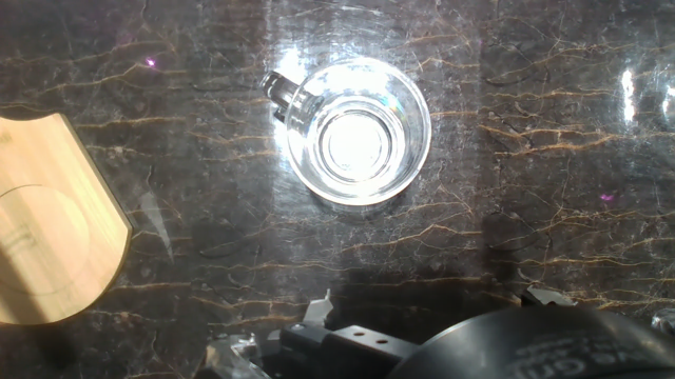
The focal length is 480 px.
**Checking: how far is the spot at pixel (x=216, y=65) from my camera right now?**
About 42.3 cm.

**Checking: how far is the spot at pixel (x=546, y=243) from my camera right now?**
About 42.5 cm.

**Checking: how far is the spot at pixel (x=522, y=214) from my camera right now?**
About 42.4 cm.

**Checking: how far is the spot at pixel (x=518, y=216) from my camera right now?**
About 42.4 cm.

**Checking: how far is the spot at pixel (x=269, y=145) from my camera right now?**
About 42.4 cm.

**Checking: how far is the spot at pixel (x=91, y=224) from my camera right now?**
About 42.2 cm.

